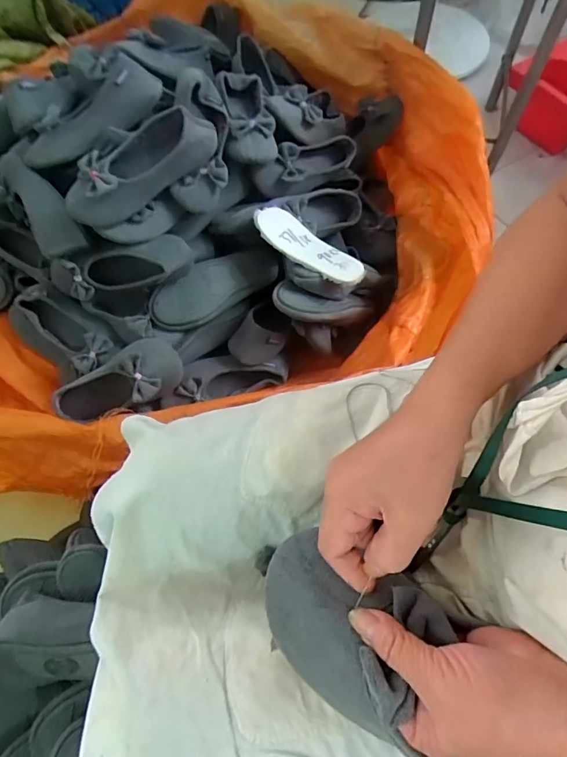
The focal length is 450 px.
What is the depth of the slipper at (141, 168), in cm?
66.5
